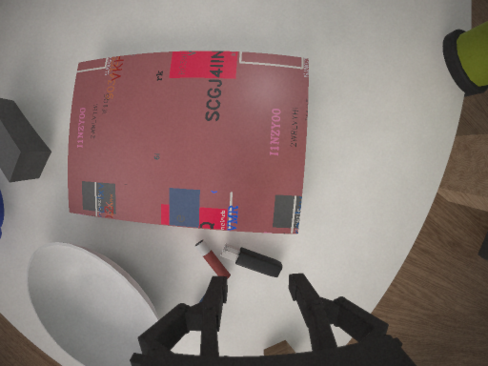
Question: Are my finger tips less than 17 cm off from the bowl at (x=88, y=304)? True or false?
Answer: false

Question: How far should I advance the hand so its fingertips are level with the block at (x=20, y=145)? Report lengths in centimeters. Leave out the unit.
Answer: 1.4

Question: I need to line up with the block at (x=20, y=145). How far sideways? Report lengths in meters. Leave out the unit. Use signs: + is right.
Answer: -0.237

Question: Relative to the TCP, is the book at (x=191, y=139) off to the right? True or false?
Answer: false

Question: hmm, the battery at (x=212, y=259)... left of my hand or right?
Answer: left

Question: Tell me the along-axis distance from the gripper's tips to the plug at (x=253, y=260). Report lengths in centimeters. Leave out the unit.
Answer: 4.6

